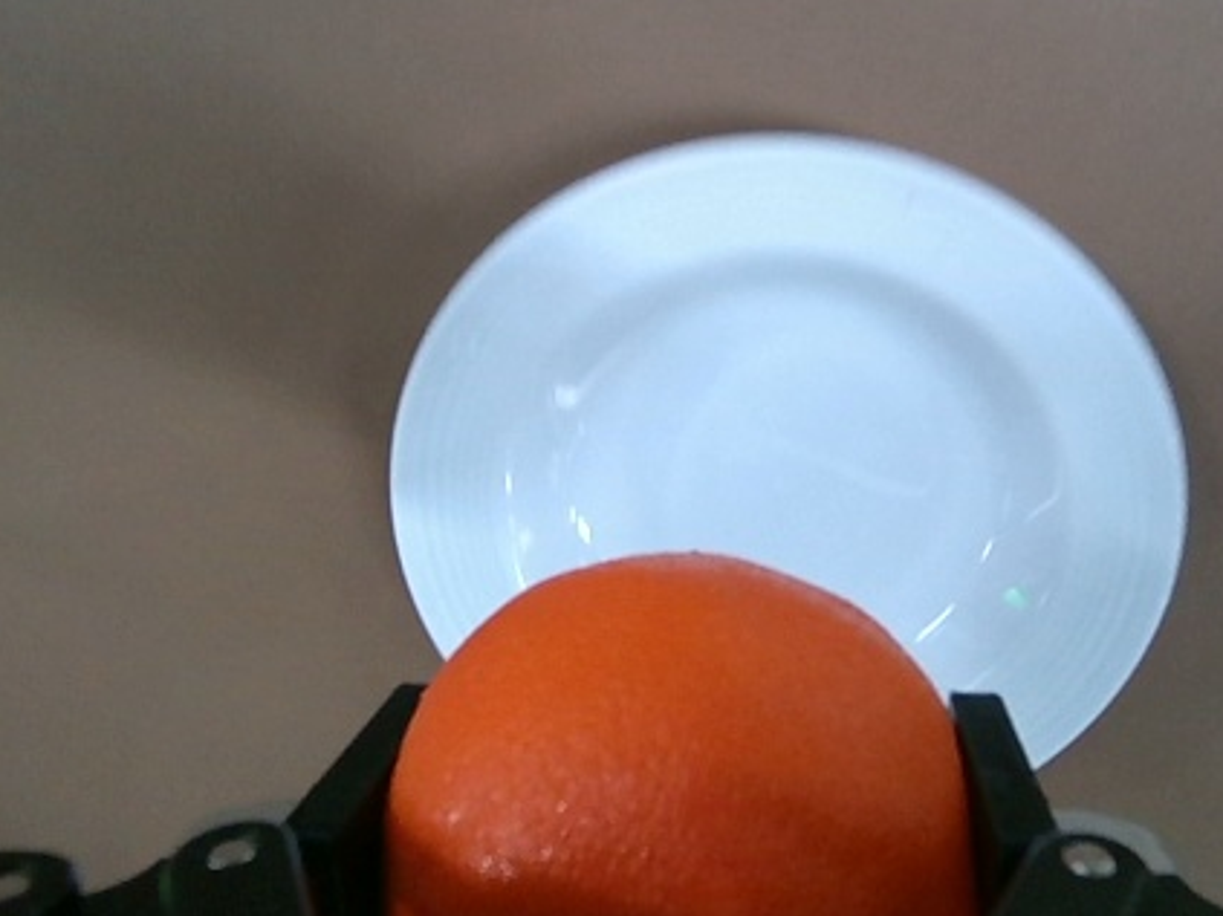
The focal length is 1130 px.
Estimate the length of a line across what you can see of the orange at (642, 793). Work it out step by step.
Actual size ≈ 6.5 cm
Edges: (391, 793), (964, 793)
Size in the image = 964 - 391 = 573 px
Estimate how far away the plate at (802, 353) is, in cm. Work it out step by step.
Actual size ≈ 21.1 cm
Edges: (421, 352), (1182, 496)
Size in the image = √((1182 - 421)² + (496 - 352)²) = 775 px
Depth = focal length · actual size / size in the image = 1130 · 21.1 / 775 = 30.8 cm
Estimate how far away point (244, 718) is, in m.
0.380
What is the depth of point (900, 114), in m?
0.301
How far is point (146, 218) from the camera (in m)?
0.321
